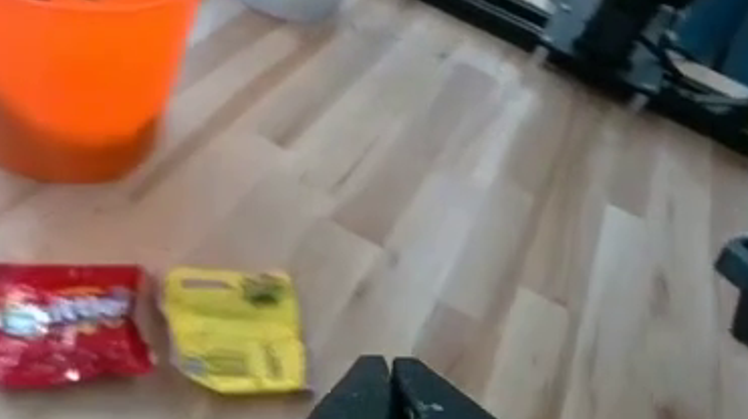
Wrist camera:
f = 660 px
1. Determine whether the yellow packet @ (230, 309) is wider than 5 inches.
no
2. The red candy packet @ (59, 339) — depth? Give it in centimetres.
29 centimetres
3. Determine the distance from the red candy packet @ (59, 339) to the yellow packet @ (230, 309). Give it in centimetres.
8 centimetres
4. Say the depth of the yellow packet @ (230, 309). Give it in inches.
13 inches
